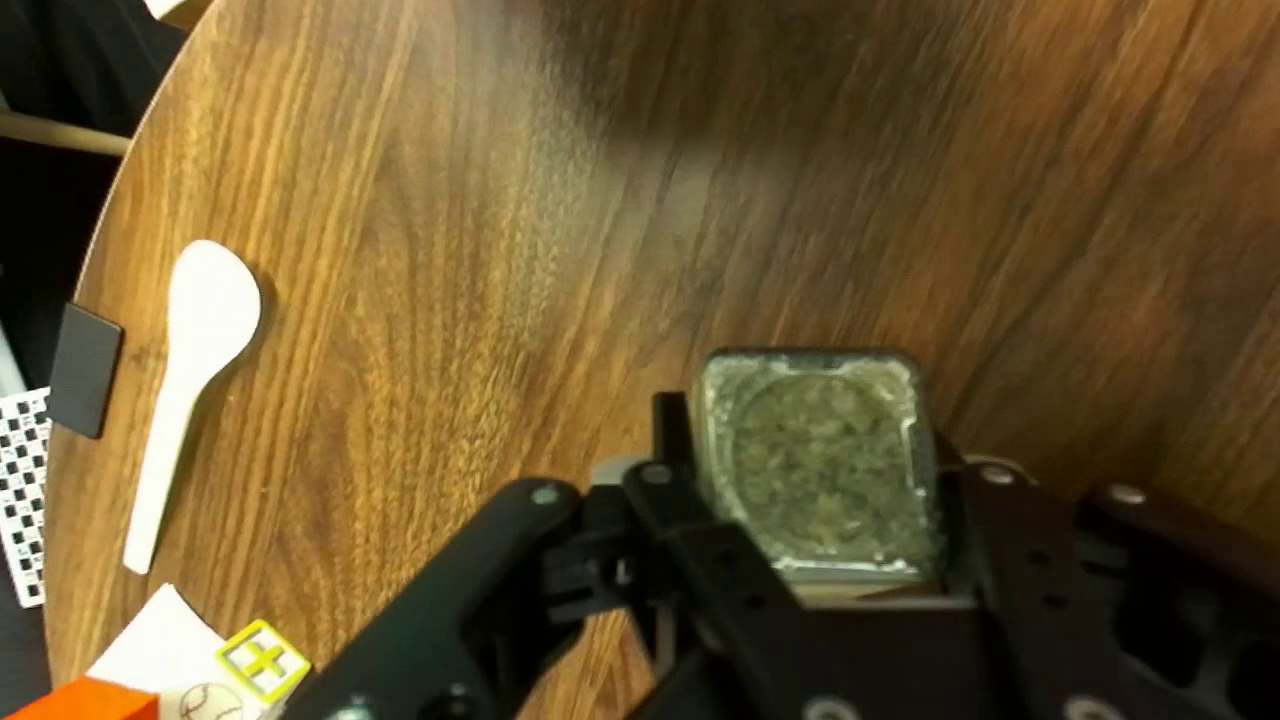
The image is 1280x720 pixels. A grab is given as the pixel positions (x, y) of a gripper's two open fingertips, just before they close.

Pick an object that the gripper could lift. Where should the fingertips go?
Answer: [[151, 387], [231, 421]]

